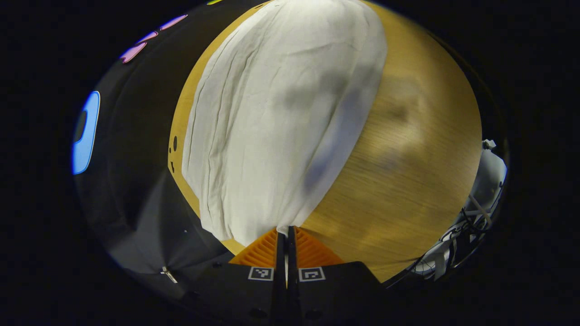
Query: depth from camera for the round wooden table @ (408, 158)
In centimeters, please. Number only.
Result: 8.8
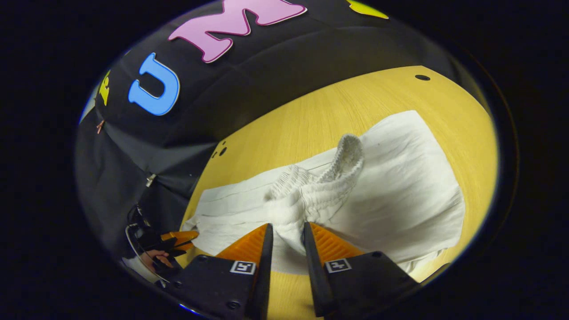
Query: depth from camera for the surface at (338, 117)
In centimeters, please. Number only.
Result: 28.3
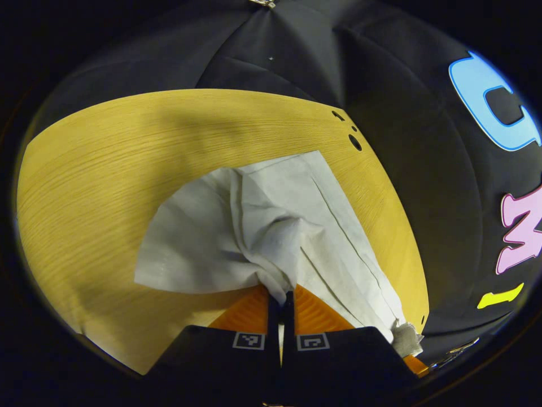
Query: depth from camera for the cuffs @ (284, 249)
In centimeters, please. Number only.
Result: 14.5
